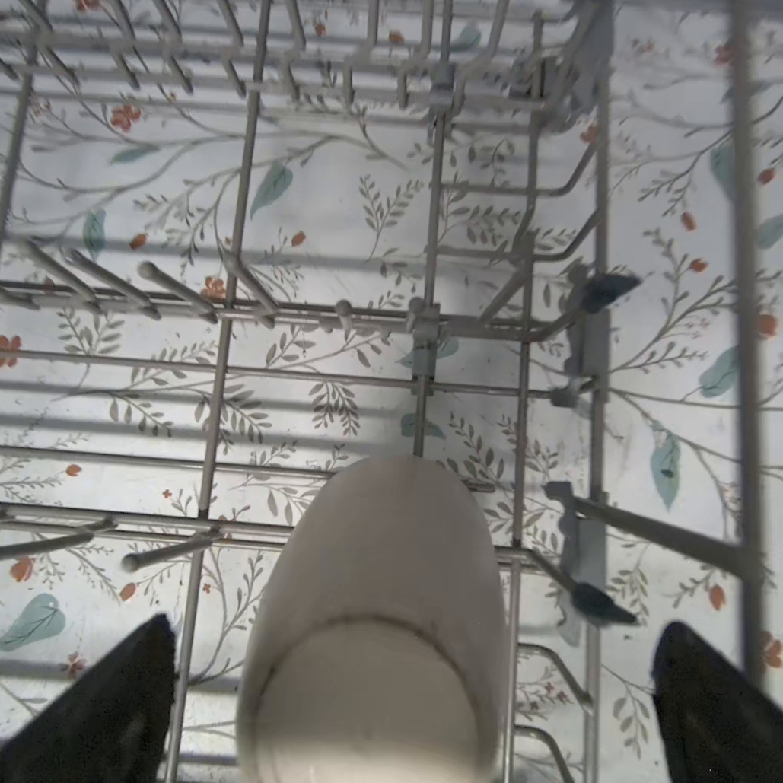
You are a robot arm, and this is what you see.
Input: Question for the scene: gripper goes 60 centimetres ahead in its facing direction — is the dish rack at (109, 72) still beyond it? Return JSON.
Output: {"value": false}
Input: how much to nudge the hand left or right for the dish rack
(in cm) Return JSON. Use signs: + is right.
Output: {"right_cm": -16.3}
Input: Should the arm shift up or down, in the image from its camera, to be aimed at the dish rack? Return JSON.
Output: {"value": "up"}
